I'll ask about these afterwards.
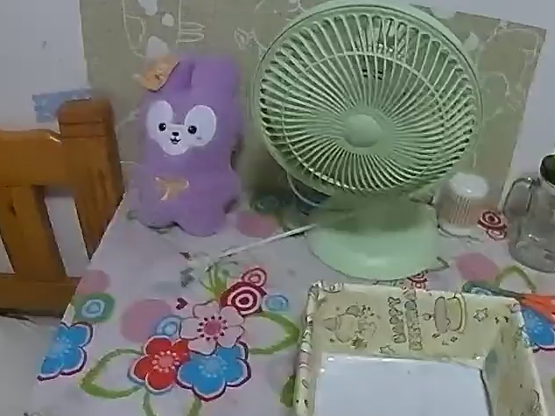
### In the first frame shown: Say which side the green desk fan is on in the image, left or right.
Right.

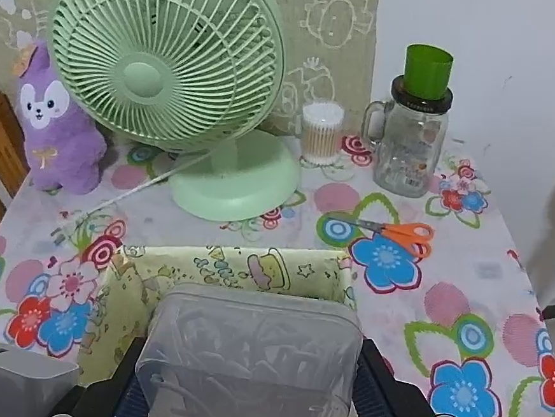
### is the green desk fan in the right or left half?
Left.

